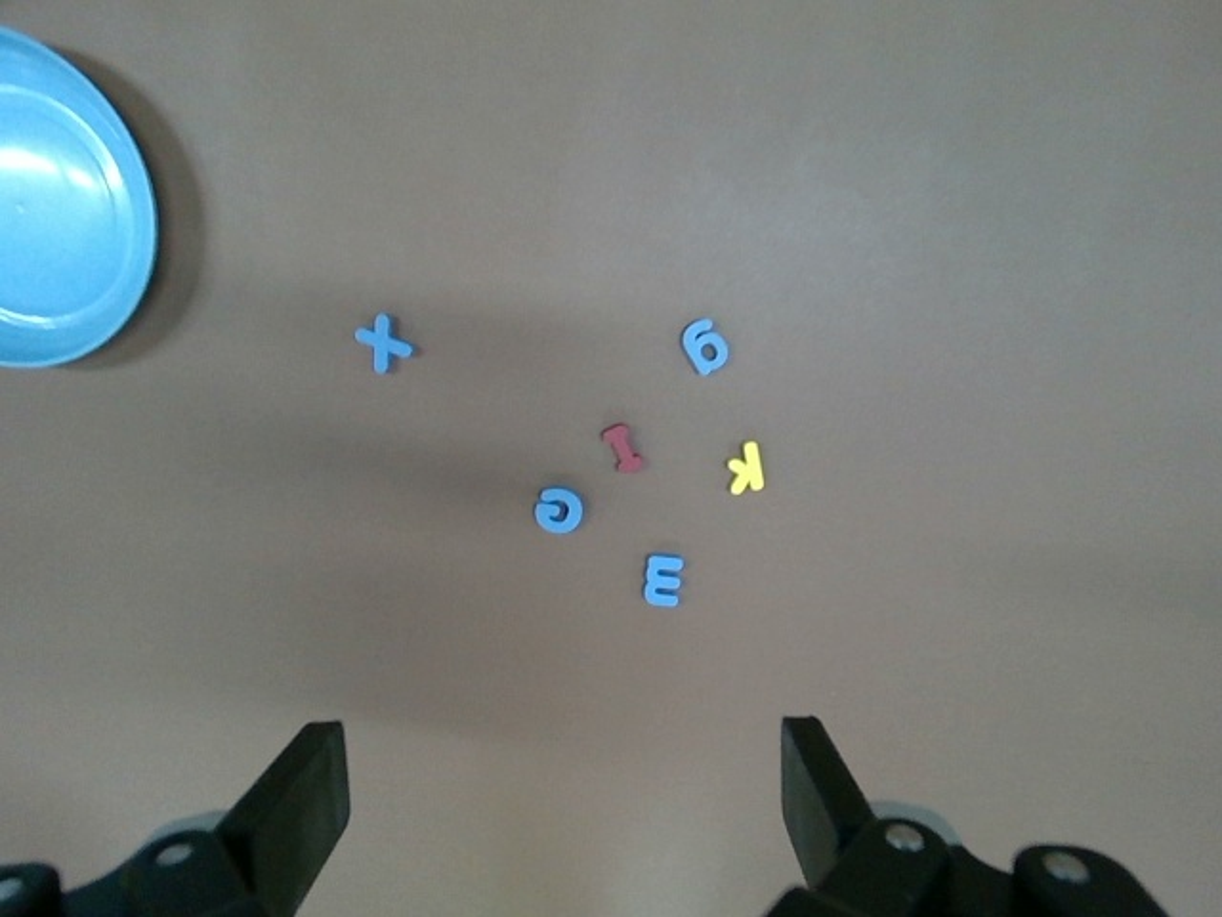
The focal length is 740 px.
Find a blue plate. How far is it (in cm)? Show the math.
Location: (79, 211)
Endpoints: (78, 71), (78, 356)
Size in the image = 356 - 71 = 285 px
True size ≈ 16.9 cm
Distance = focal length × true size / size in the image = 740 × 16.9 / 285 = 43.9 cm
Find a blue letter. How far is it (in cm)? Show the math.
Location: (663, 568)
Endpoints: (659, 606), (667, 555)
Size in the image = √((667 - 659)² + (606 - 555)²) = 52 px
True size ≈ 3.8 cm
Distance = focal length × true size / size in the image = 740 × 3.8 / 52 = 54.1 cm
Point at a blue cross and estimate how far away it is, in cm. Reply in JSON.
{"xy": [379, 339], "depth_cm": 47.6}
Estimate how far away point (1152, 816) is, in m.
0.544
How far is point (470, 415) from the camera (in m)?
0.492
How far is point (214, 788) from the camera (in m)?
0.571
